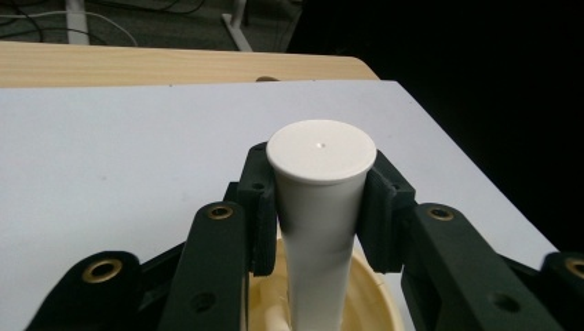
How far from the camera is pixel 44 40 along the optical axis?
3.739ft

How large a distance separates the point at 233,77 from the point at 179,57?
75 millimetres

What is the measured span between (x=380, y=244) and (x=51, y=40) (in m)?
1.522

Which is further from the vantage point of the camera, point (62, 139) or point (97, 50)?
point (97, 50)

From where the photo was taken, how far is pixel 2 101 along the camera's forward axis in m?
0.247

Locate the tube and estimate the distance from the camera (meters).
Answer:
[320,200], 0.086 meters

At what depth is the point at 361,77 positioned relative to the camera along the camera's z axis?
0.541 metres

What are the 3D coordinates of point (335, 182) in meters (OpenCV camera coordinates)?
(0.012, 0.005, 0.083)

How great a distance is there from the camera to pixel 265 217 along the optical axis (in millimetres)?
81

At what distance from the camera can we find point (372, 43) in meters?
1.014

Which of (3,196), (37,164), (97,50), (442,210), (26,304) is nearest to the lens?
(442,210)

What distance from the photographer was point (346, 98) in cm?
44.1

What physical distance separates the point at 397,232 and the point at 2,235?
241 mm

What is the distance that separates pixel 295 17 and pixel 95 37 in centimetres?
128.7

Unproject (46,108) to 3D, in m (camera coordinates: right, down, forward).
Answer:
(-0.214, -0.050, 0.258)

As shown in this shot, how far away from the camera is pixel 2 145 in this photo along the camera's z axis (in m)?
0.225

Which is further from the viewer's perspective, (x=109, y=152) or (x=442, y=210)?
(x=109, y=152)

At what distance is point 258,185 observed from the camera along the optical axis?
0.282 ft
